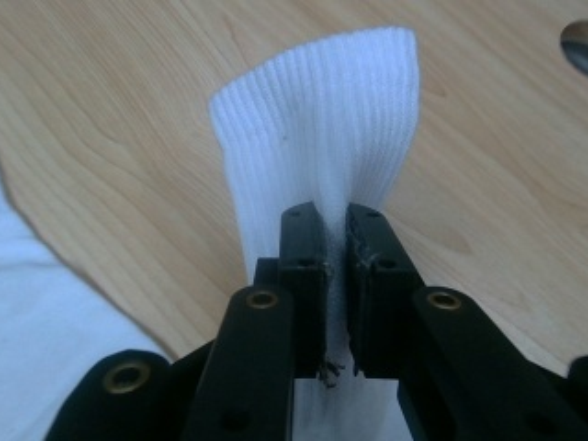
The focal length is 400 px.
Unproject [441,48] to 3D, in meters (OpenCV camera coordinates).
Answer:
(0.089, -0.103, 0.239)

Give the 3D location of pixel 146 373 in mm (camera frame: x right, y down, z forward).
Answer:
(-22, 23, 59)

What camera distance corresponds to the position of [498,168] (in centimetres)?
21.3

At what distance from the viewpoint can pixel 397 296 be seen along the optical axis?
7.7 centimetres

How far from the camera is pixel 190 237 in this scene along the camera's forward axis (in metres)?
0.188

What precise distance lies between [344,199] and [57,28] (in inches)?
8.45

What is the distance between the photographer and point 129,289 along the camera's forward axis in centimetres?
17.7

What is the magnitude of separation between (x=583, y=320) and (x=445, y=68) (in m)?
0.151

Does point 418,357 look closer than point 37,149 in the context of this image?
Yes

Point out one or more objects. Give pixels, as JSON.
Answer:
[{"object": "white ribbed sock", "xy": [318, 129]}]

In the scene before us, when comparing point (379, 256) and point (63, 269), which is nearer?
point (379, 256)

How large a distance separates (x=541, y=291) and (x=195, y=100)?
0.199 meters

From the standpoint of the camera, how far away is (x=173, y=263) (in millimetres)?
183

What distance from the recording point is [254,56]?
22.7 centimetres

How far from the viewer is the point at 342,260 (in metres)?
0.098

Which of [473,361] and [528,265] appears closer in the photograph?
[473,361]

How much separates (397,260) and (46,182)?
0.597 feet

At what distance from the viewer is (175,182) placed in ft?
0.645
